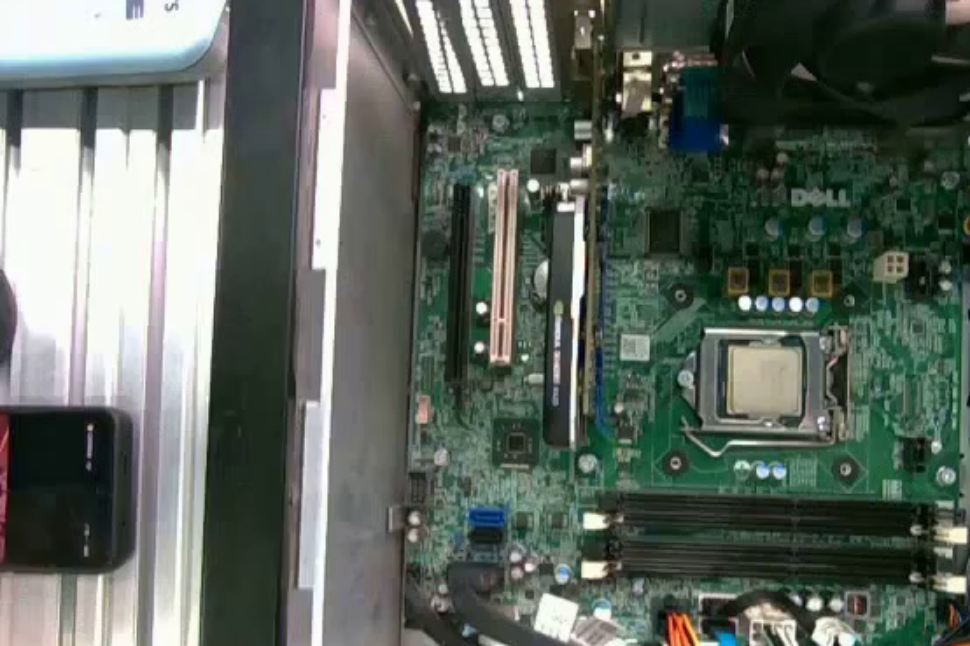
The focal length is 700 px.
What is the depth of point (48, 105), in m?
0.35
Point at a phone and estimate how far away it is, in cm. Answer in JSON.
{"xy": [63, 454], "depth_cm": 31.7}
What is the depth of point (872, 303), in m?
0.31
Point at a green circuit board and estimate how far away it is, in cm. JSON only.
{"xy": [760, 235], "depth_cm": 31.0}
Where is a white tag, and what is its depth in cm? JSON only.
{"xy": [554, 620], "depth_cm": 30.4}
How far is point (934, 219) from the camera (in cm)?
30.6
